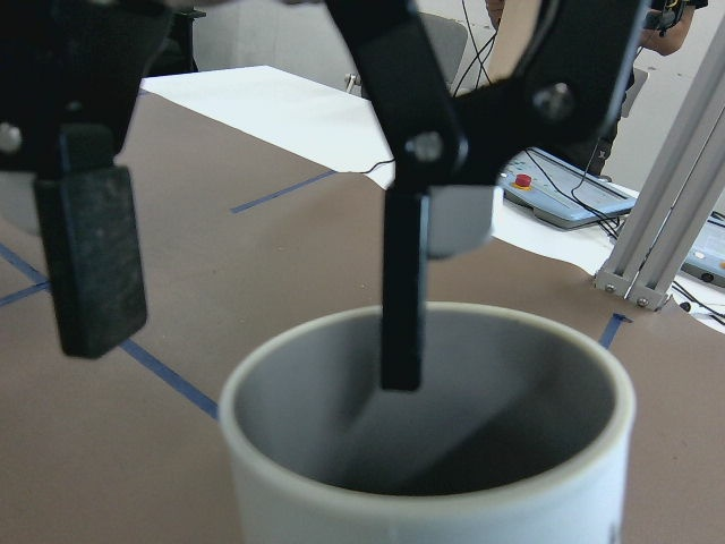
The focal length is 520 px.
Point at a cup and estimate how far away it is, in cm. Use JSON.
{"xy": [504, 452], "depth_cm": 14.5}
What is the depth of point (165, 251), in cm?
50.6
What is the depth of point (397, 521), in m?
0.077
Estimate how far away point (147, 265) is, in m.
0.482
